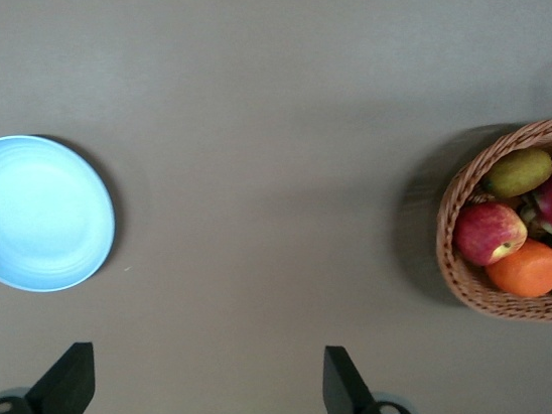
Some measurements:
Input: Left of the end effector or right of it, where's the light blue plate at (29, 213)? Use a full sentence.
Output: Compared with the jaws, the light blue plate at (29, 213) is off to the left.
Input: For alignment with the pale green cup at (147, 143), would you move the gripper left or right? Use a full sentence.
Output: The camera can't see the pale green cup from here.
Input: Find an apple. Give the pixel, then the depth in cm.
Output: (489, 233), 42.5 centimeters
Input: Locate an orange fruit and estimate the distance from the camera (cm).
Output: (525, 269), 44.7 centimeters
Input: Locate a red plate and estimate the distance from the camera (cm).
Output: The camera can't see the red plate from here.
